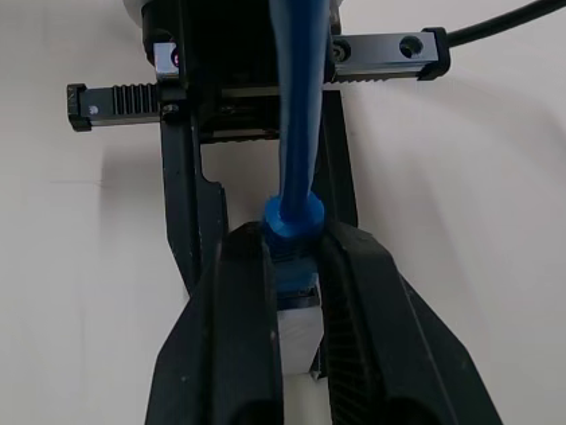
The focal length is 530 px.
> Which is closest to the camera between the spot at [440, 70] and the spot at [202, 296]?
the spot at [202, 296]
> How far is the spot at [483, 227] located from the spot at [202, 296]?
14.2 centimeters
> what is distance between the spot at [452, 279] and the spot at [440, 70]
7.0 centimeters
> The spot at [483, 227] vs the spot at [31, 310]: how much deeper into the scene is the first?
3.7 centimeters
